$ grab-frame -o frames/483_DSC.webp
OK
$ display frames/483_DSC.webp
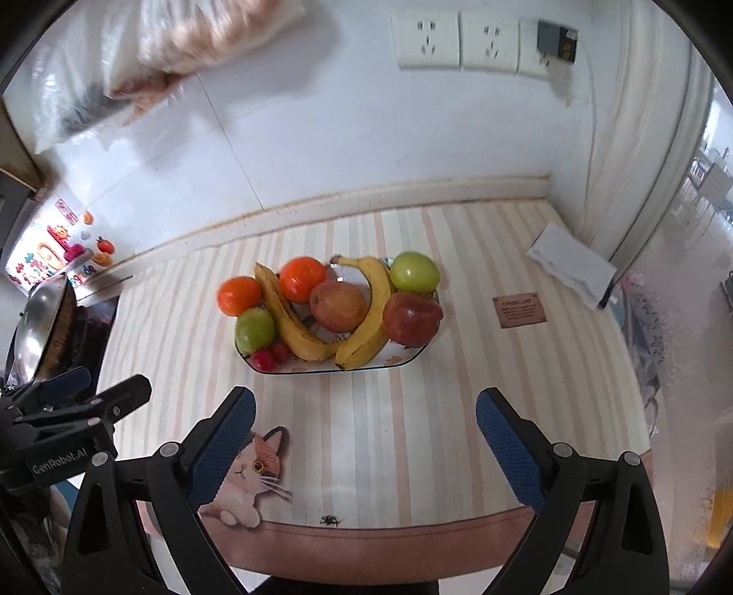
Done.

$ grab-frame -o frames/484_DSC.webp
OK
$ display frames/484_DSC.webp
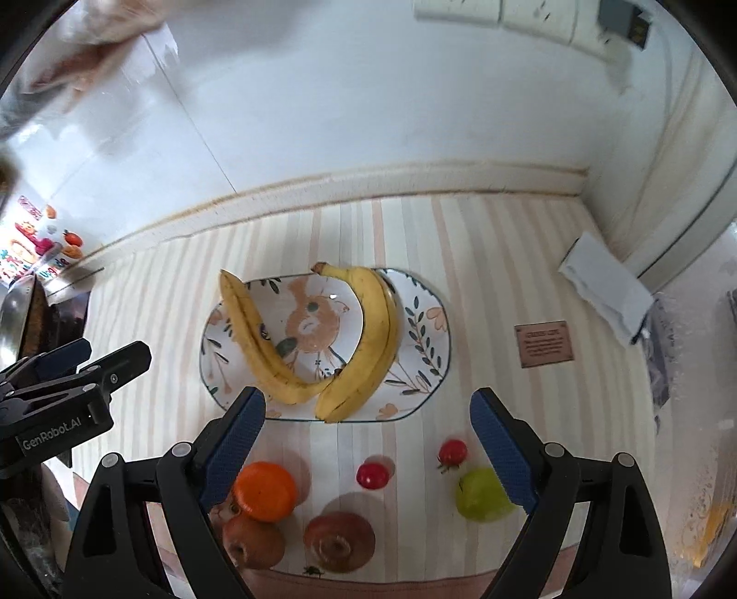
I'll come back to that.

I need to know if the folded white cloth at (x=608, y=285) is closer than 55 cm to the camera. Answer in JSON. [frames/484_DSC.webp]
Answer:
{"answer": true}
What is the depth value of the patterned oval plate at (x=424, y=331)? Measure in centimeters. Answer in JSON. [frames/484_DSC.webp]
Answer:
{"answer_cm": 28.7}
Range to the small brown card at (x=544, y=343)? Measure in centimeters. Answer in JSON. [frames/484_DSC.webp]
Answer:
{"answer_cm": 27.6}
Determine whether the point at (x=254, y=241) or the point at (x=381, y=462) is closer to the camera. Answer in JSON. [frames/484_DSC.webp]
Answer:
{"answer": "point at (x=381, y=462)"}
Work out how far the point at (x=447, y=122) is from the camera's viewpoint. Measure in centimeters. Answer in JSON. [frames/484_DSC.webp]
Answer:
{"answer_cm": 28.0}
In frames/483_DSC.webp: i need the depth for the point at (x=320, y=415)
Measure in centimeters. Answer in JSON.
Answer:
{"answer_cm": 32.2}
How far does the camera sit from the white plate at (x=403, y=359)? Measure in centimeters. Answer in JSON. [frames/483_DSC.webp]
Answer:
{"answer_cm": 31.6}
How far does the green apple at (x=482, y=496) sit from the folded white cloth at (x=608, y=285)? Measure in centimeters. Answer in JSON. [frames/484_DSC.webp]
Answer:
{"answer_cm": 29.8}
